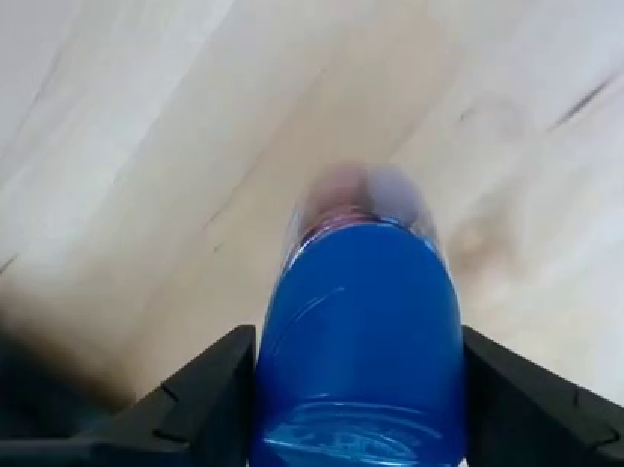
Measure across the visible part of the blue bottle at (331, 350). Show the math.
Actual size ≈ 3.7 cm
Edge pixels: (260, 350), (463, 350)
Size in the image = 463 - 260 = 203 px
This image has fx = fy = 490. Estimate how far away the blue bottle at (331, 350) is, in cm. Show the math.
Distance = focal length × actual size / size in the image = 490 × 3.7 / 203 = 8.9 cm
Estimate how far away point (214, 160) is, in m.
0.23
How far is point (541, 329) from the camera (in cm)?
26.3
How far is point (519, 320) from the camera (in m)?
0.26
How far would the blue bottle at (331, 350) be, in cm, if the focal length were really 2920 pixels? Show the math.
Distance = focal length × actual size / size in the image = 2920 × 3.7 / 203 = 53.2 cm
